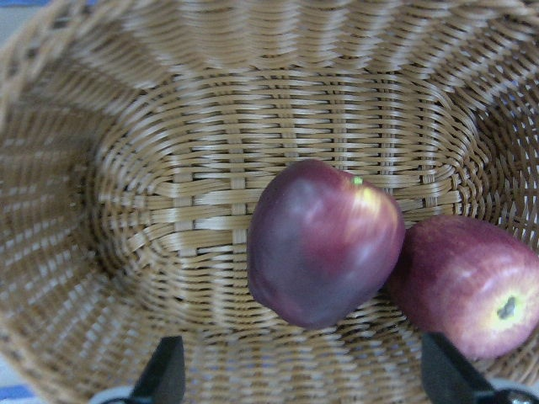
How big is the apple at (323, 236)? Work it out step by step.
Real size ~ 8.0 cm
Endpoints: (283, 318), (354, 176)
Apparent size = sqrt((354 - 283)**2 + (318 - 176)**2) = 159 px
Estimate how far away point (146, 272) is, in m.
0.243
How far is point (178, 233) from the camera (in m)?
0.239
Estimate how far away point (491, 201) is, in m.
0.271
